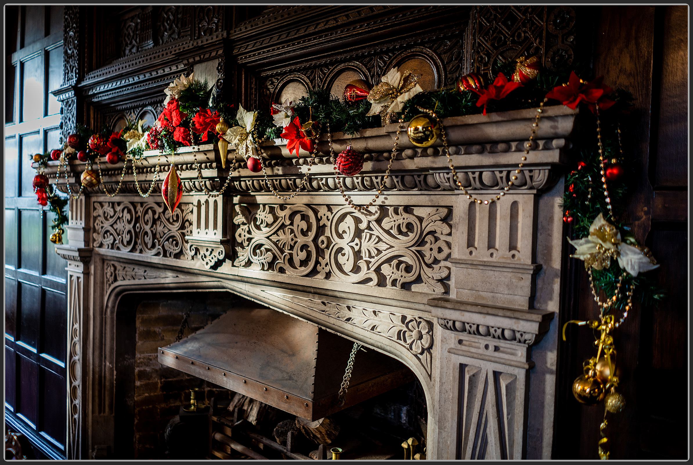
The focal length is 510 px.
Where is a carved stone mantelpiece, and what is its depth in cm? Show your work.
Pixel: (353, 269)
Opposite edges: (62, 252), (557, 277)
Size in pixels = sqrt((557 - 62)^2 + (277 - 252)^2) = 496 px
True size: about 149.5 cm
Depth = focal length * true size / size in pixels = 510 * 149.5 / 496 = 153.7 cm
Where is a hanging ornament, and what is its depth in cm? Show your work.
Pixel: (222, 140)
Opposite edges: (221, 117), (224, 168)
Size in pixels = sqrt((224 - 221)^2 + (168 - 117)^2) = 51 px
True size: about 18.2 cm
Depth = focal length * true size / size in pixels = 510 * 18.2 / 51 = 182.0 cm
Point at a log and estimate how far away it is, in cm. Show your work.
Pixel: (319, 430)
Opposite edges: (296, 425), (339, 433)
Size in pixels = sqrt((339 - 296)^2 + (433 - 425)^2) = 44 px
True size: about 18.7 cm
Depth = focal length * true size / size in pixels = 510 * 18.7 / 44 = 216.8 cm
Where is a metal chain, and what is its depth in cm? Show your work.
Pixel: (347, 374)
Opposite edges: (339, 405), (357, 342)
Size in pixels = sqrt((357 - 339)^2 + (405 - 342)^2) = 66 px
True size: about 23.1 cm
Depth = focal length * true size / size in pixels = 510 * 23.1 / 66 = 178.5 cm
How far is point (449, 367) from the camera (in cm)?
144.7
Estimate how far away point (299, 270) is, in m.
1.791
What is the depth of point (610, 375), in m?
1.236
